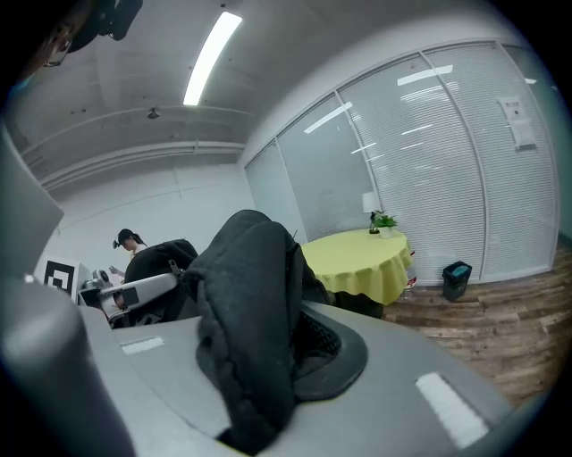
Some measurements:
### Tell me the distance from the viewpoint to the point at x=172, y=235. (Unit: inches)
About 78.3 inches

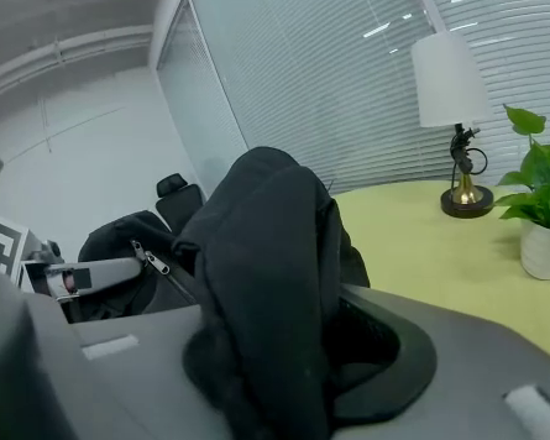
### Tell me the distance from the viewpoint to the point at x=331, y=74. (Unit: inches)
About 21.6 inches

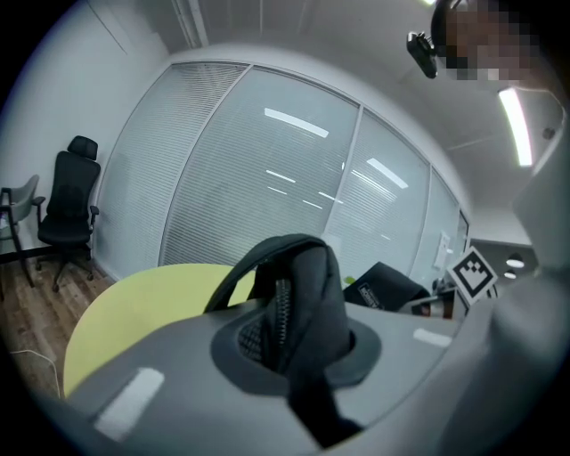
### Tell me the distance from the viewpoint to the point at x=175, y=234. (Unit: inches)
About 30.8 inches

